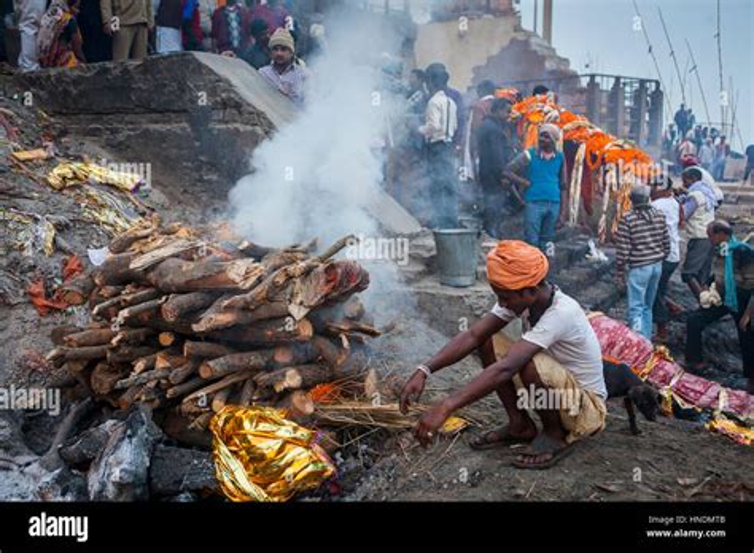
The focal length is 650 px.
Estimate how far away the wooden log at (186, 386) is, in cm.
454.3
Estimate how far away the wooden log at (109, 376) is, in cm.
487.9
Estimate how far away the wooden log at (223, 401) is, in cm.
448.4
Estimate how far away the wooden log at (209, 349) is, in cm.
453.1
